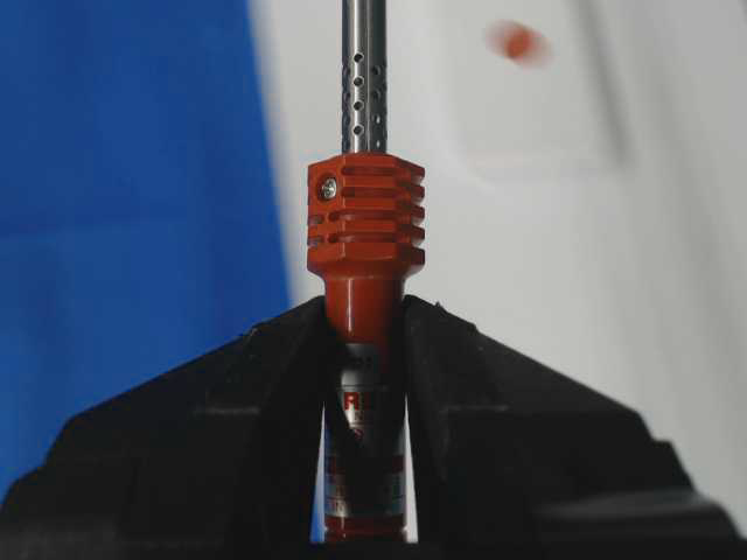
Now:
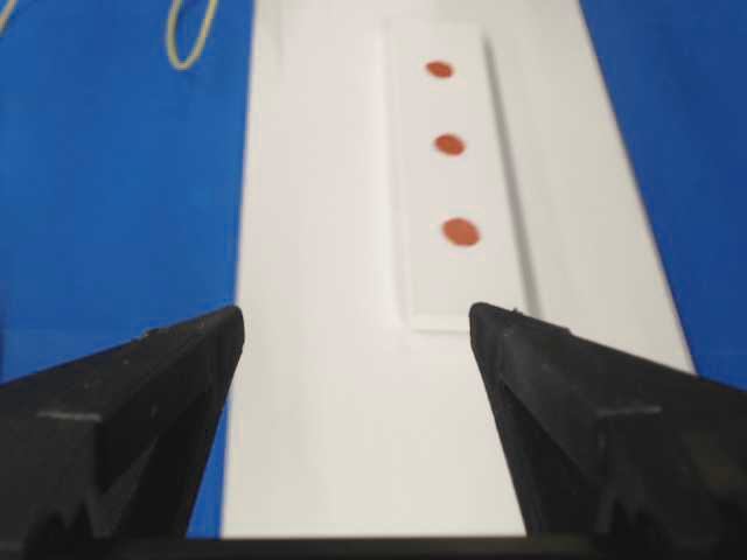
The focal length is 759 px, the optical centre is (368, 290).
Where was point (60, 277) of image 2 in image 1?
[66, 166]
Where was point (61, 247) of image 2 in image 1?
[59, 132]
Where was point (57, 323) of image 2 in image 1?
[77, 219]
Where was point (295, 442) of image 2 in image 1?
hidden
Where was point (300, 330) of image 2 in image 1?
hidden
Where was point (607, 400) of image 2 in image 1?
on the gripper
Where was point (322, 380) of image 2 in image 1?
hidden
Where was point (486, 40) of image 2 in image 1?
out of view
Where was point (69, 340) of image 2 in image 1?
[93, 235]
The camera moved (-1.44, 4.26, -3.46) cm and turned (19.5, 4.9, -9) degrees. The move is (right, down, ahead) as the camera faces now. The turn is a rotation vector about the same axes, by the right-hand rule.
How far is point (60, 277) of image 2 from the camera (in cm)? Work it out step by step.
In image 1: (66, 166)
Lens distortion: small
Without the rotation = (66, 166) rotated by (-19.5, -4.9, 9) degrees = (-6, 373)
Parallax in y = 373 - 277 = 96 px
Pixels from centre = 373 - 290 = 83 px
Depth = (focal length * move down - pixels from centre * move ahead) / parallax = (759 * 4.26 - 83 * (-3.46)) / 96 = (3233.34 - (-287.18)) / 96 = 3520.52 / 96 = 36.7 cm
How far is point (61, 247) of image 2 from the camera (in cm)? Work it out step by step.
In image 1: (59, 132)
Lens distortion: small
Without the rotation = (59, 132) rotated by (-19.5, -4.9, 9) degrees = (-3, 339)
Parallax in y = 339 - 247 = 92 px
Pixels from centre = 339 - 290 = 49 px
Depth = (focal length * move down - pixels from centre * move ahead) / parallax = (759 * 4.26 - 49 * (-3.46)) / 92 = (3233.34 - (-169.54)) / 92 = 3402.88 / 92 = 37.0 cm
